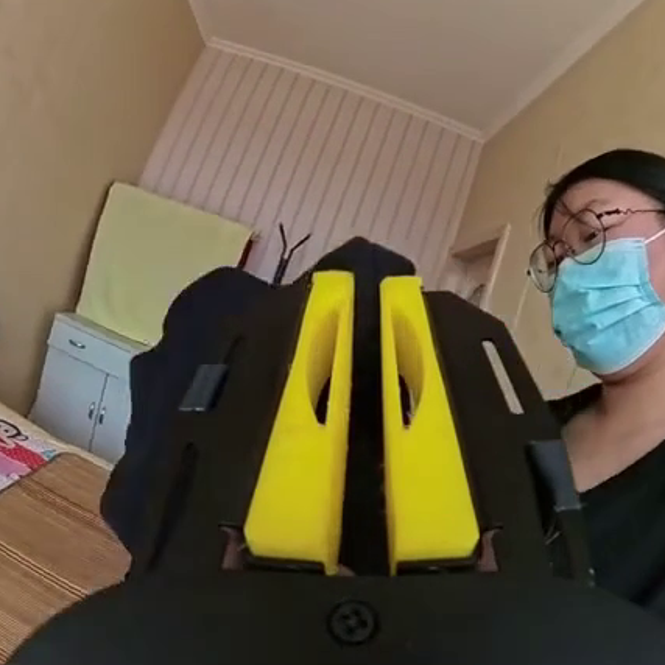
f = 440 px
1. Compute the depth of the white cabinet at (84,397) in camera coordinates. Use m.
2.57 meters.
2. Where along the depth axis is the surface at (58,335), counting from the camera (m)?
2.57 meters.
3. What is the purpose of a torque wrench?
A torque wrench is used to tighten a fastener to a specified torque.
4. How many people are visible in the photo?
There is one person visible.
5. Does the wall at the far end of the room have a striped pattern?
Yes, the far wall has a striped pattern.
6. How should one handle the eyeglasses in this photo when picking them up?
Gently, by the frame
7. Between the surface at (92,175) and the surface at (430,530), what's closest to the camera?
The surface at (430,530).
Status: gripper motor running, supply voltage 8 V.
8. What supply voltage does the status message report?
8 V
